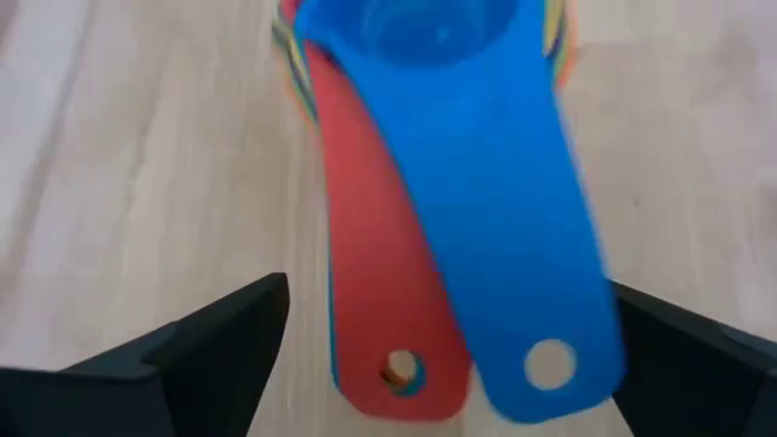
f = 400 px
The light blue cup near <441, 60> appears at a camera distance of 0.08 m.
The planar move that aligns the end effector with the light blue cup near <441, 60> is 0.00 m to the right and 0.06 m up.
